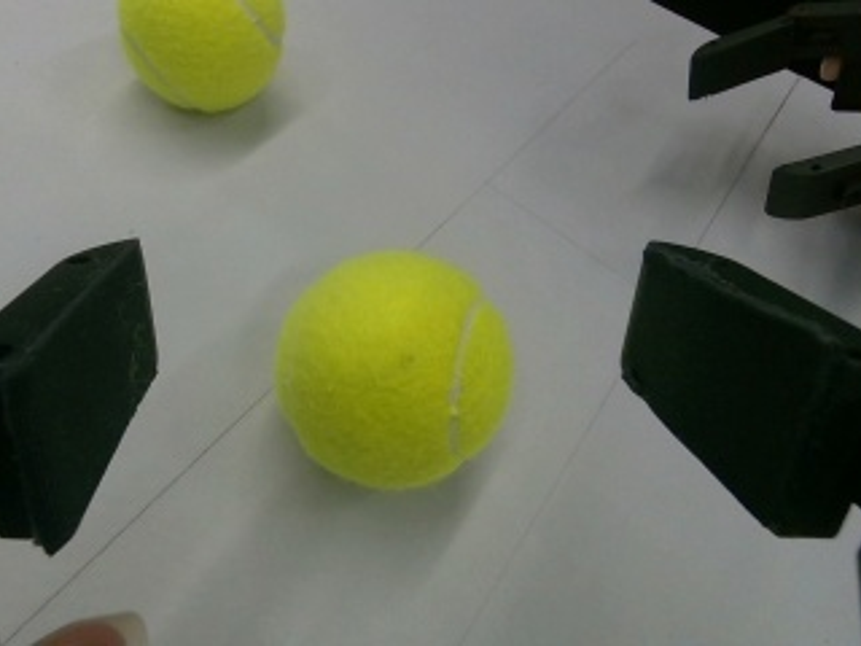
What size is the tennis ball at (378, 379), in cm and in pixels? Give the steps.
Physical size: about 6.1 cm
Endpoints: (298, 436), (488, 303)
Apparent size = sqrt((488 - 298)^2 + (436 - 303)^2) = 232 px
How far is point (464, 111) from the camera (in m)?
0.295
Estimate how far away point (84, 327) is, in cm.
7.9
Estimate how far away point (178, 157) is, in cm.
24.2
